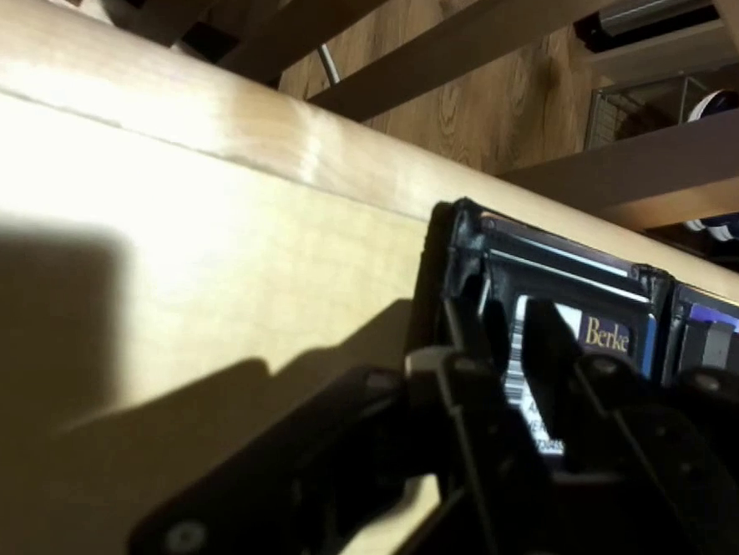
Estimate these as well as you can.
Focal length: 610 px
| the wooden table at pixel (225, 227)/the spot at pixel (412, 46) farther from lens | spot at pixel (412, 46) |
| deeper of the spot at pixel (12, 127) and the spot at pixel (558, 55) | spot at pixel (558, 55) |
